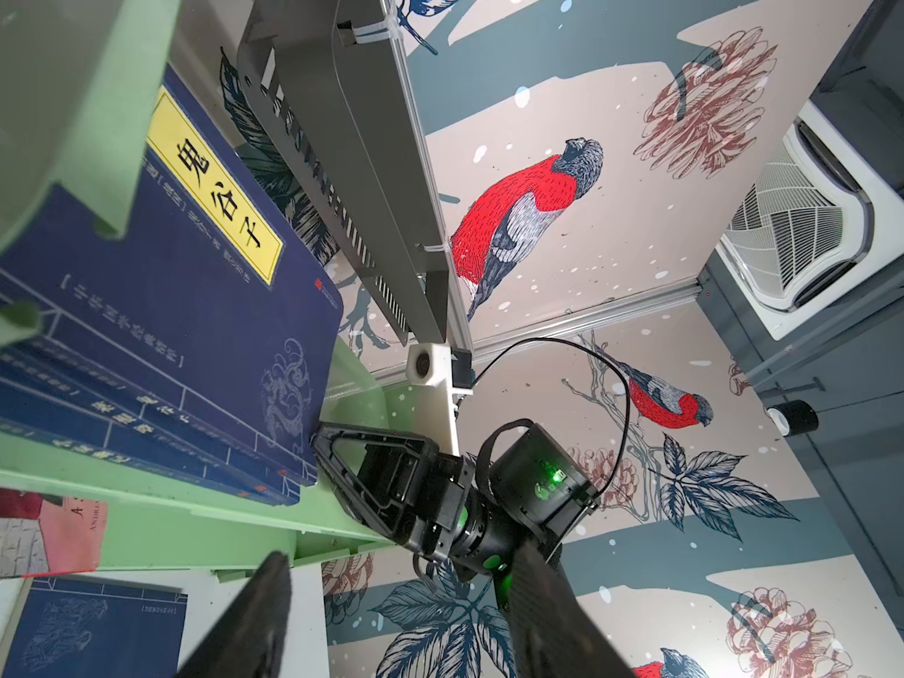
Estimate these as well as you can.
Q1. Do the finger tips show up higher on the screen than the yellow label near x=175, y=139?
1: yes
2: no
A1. 2

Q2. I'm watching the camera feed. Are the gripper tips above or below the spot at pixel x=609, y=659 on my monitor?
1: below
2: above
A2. 2

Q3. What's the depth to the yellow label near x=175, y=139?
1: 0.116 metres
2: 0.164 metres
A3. 2

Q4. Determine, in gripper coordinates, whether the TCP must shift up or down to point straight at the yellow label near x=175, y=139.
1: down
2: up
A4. 2

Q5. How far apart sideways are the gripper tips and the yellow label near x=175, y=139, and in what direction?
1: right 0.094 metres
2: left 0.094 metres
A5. 2

